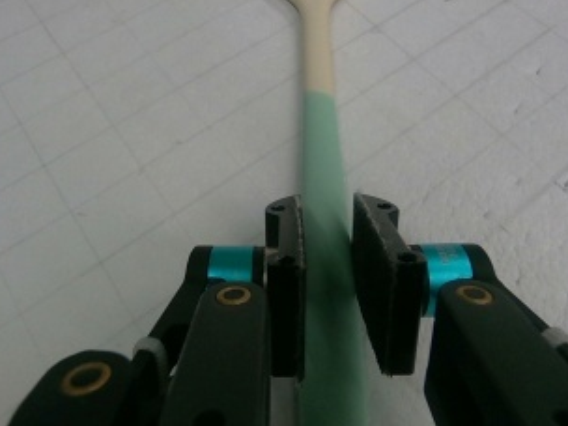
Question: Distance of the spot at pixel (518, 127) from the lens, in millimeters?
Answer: 125mm

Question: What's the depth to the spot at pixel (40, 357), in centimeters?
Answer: 10.2cm

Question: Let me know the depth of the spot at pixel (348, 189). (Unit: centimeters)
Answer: 10.6cm

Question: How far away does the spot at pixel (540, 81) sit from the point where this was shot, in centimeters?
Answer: 13.3cm

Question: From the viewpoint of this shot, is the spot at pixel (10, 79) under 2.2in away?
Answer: No

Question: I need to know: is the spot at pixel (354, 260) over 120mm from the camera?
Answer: No

